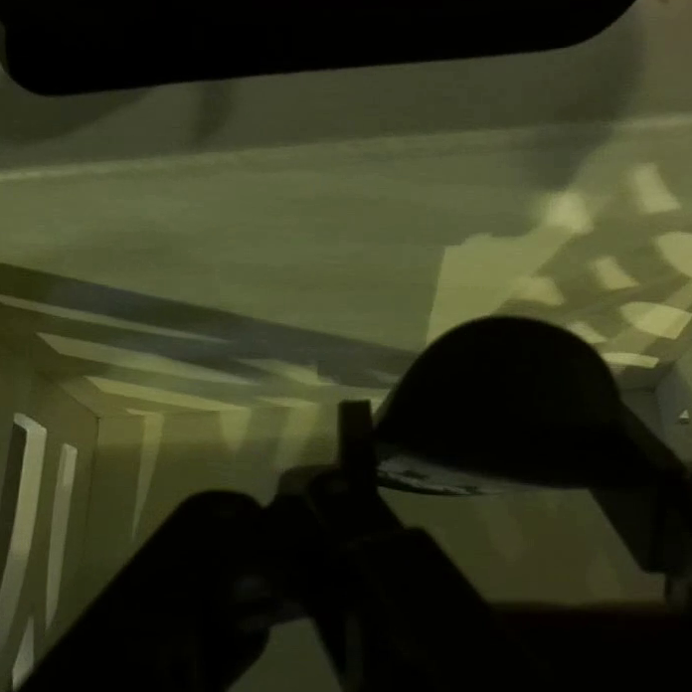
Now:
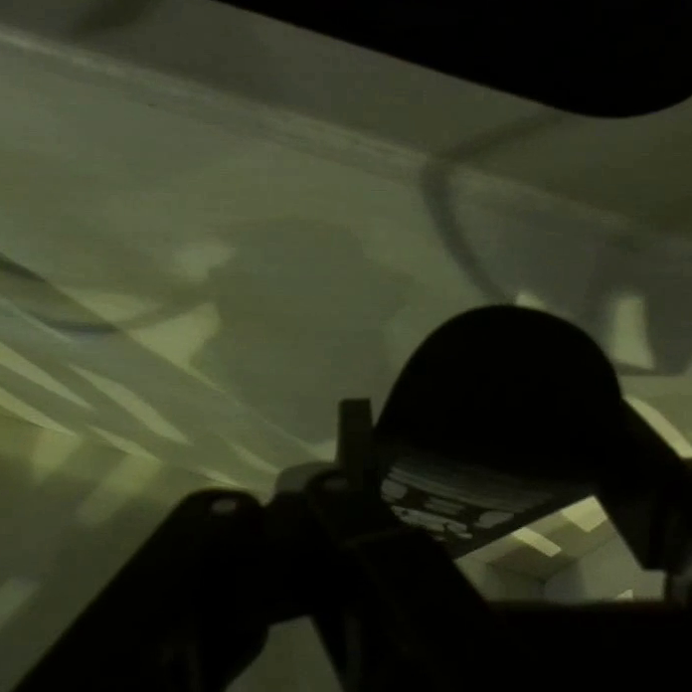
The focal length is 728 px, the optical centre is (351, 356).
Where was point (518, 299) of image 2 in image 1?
[561, 197]
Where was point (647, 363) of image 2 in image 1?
[673, 205]
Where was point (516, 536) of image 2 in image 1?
[614, 360]
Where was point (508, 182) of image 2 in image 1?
[528, 127]
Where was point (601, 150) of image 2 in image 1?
[586, 71]
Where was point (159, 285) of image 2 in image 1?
[290, 280]
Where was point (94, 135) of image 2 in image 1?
[225, 202]
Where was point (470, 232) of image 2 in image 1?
[511, 168]
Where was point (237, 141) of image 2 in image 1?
[327, 171]
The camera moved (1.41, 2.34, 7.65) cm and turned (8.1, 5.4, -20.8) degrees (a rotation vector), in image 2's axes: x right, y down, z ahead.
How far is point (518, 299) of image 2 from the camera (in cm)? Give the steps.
Match in image 1: (561, 197)
Lens distortion: small
With the camera's turn undone = (561, 197) rotated by (-8.1, -5.4, 20.8) degrees = (510, 372)
Parallax in y = 372 - 299 = 73 px
Pixels from centre = 372 - 356 = 16 px
Depth = (focal length * move down - pixels from centre * move ahead) / parallax = (728 * 2.34 - 16 * 7.65) / 73 = (1703.52 - 122.4) / 73 = 1581.12 / 73 = 21.7 cm
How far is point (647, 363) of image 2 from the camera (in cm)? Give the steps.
Match in image 1: (673, 205)
Lens distortion: small
With the camera's turn undone = (673, 205) rotated by (-8.1, -5.4, 20.8) degrees = (606, 417)
Parallax in y = 417 - 363 = 54 px
Pixels from centre = 417 - 356 = 61 px
Depth = (focal length * move down - pixels from centre * move ahead) / parallax = (728 * 2.34 - 61 * 7.65) / 54 = (1703.52 - 466.65) / 54 = 1236.87 / 54 = 22.9 cm
